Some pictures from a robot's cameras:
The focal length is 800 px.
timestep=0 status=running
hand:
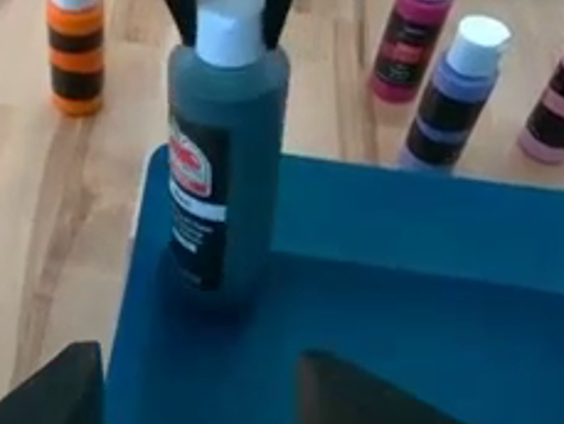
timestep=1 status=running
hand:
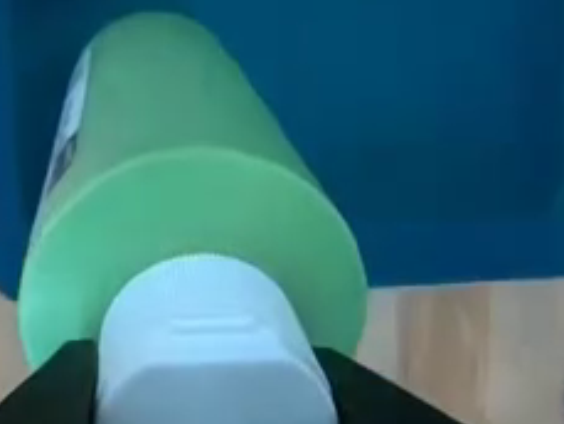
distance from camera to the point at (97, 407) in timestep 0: 9.1cm
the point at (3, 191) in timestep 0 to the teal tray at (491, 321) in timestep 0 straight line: 28.1cm
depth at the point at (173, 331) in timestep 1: 9.1cm
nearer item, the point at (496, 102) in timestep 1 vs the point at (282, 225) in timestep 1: the point at (282, 225) in timestep 1
